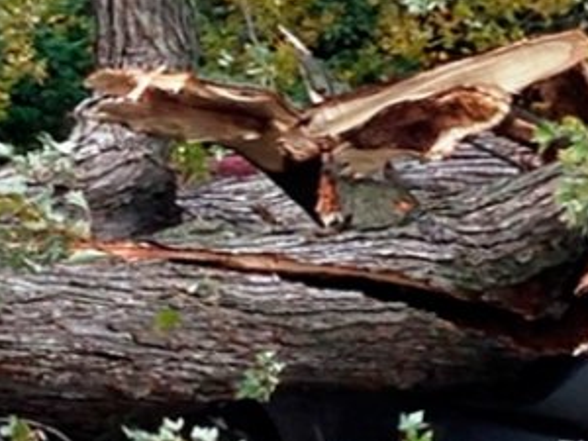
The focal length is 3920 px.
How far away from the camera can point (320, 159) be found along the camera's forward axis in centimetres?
1511

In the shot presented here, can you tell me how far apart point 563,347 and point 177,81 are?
200cm

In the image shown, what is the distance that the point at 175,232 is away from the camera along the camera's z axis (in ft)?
54.1

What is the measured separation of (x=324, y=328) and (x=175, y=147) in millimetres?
2448

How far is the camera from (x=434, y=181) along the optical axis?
53.8ft

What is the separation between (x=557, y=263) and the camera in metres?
15.2

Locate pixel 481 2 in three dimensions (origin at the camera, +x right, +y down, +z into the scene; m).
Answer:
(1.08, -1.25, 22.55)

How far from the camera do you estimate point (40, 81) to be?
26044 mm

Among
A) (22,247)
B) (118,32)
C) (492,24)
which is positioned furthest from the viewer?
(492,24)

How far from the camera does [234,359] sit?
48.7 ft

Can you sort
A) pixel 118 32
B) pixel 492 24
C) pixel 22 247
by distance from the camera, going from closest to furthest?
pixel 22 247 < pixel 118 32 < pixel 492 24

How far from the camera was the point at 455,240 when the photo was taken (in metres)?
15.1

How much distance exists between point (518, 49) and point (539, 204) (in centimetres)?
72

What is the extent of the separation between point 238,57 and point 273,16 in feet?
4.12

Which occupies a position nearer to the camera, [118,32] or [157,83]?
[157,83]

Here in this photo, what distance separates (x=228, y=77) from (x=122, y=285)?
4.77m

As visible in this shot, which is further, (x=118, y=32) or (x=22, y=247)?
(x=118, y=32)

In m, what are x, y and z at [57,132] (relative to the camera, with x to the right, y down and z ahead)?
(-1.81, -0.68, 30.11)

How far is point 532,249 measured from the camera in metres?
15.0

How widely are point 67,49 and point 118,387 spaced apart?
14.8m

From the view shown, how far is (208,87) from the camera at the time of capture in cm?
1472

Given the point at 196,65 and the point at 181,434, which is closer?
the point at 181,434

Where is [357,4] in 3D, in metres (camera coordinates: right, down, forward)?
(0.41, -1.40, 25.44)
